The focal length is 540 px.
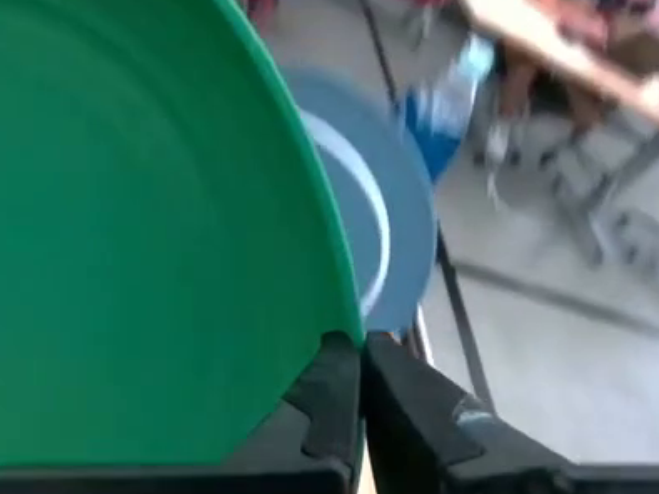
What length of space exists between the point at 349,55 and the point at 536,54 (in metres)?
1.24

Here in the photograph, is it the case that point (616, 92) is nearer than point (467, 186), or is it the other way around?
point (616, 92)

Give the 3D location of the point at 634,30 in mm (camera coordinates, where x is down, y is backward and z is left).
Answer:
(-863, -2205, -1217)

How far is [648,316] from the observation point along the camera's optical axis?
2687mm

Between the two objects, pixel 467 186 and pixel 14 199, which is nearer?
pixel 14 199

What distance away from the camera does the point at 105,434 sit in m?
0.14

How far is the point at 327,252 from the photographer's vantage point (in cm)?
11.1

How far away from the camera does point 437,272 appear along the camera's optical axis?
214.7 cm

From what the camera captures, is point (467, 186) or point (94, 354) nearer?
point (94, 354)

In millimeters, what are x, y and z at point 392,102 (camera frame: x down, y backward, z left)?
(-747, -2816, -324)

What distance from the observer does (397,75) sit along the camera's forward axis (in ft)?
10.06

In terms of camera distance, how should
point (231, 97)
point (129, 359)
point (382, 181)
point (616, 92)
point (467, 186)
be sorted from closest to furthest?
point (231, 97) < point (129, 359) < point (382, 181) < point (616, 92) < point (467, 186)

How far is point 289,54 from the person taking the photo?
103.89 inches

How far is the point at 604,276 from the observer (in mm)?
2750

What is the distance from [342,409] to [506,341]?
211.8 cm

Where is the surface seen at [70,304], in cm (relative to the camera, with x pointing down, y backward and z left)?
(1.5, -13.2, 6.5)

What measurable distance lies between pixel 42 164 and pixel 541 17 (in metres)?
2.52

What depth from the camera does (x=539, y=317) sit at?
2248 mm

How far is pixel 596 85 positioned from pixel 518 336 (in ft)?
3.25

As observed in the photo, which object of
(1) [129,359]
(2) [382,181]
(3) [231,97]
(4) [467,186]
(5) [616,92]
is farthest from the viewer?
(4) [467,186]

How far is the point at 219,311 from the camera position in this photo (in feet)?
0.42

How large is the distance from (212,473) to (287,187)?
84 millimetres

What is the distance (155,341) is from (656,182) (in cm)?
370.7
